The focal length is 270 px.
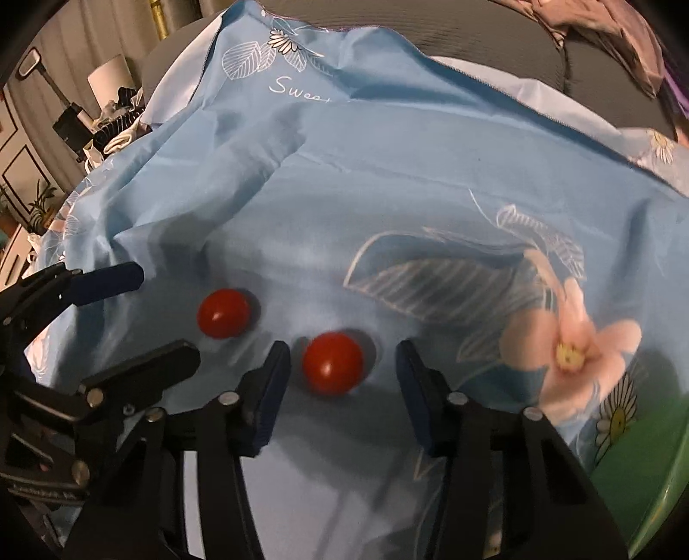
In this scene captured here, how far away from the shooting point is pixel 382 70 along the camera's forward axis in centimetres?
23.8

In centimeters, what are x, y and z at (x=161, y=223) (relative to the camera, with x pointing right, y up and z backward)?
(-12.8, 4.0, -14.8)

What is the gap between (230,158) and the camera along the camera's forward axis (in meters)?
0.173

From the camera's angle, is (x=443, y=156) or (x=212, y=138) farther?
(x=212, y=138)

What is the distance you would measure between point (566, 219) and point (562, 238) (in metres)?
0.027

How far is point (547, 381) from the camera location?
0.252ft

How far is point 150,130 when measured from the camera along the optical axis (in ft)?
1.247

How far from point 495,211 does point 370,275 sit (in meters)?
0.116

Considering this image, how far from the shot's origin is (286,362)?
10.9 cm

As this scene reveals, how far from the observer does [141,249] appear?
147 millimetres

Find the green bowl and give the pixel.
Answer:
(646, 508)

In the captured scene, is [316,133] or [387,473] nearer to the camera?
[387,473]

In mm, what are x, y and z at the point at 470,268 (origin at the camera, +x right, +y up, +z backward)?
(55, 6, -108)

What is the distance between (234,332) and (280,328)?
0.97 inches

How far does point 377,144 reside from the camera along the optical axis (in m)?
0.211

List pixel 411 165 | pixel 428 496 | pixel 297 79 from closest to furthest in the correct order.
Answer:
pixel 428 496, pixel 411 165, pixel 297 79

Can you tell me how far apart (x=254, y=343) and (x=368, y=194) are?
0.384 ft

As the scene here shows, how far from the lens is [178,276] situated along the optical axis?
146 mm
